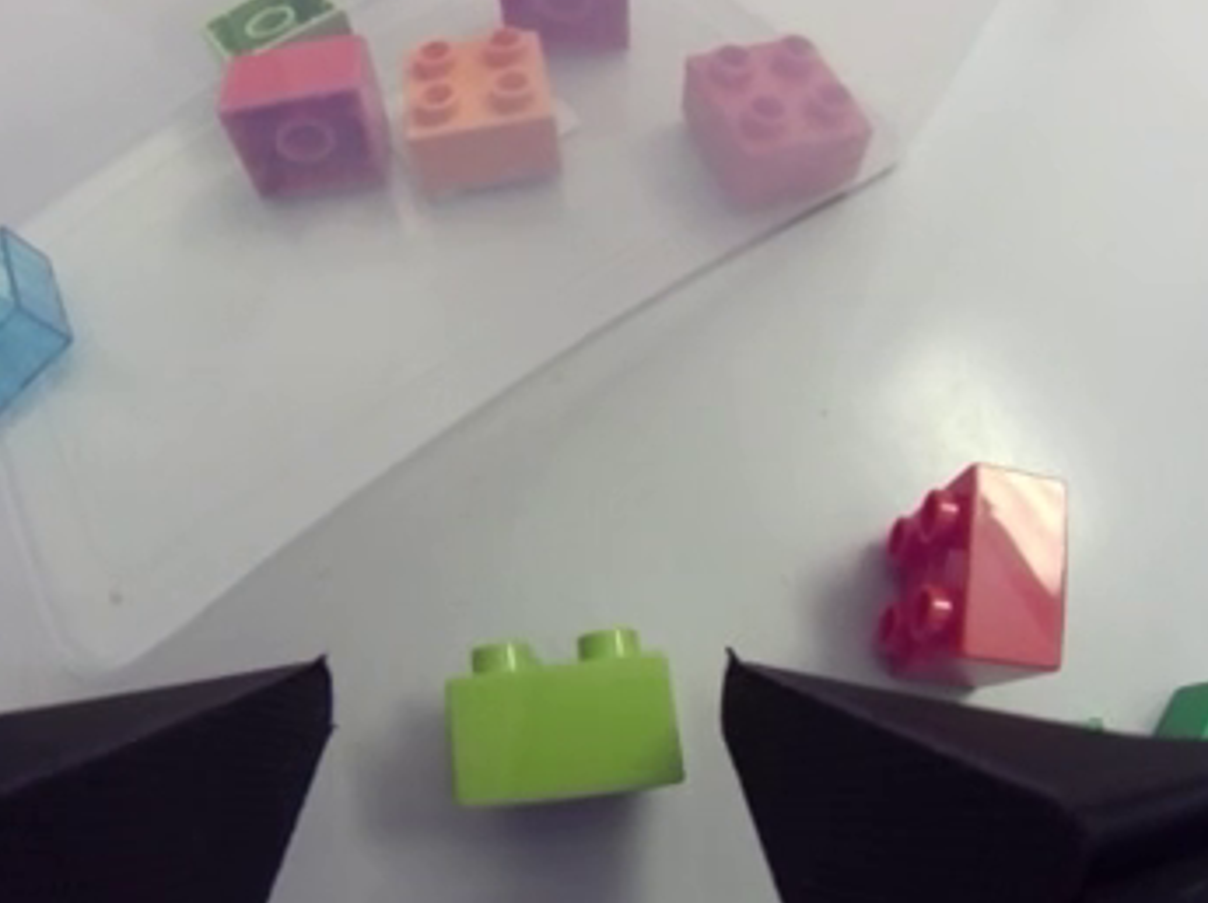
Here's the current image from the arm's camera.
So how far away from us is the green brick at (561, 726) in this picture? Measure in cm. ~10.5 centimetres.
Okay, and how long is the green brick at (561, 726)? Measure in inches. ~1.2 inches.
